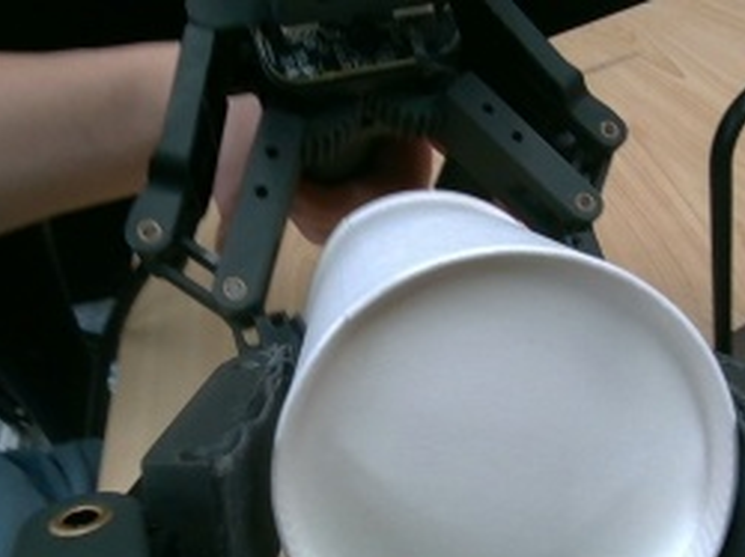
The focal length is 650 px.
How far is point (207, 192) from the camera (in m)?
0.162
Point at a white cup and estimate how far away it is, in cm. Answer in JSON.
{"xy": [508, 460], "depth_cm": 7.7}
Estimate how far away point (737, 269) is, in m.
0.309
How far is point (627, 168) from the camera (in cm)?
38.5
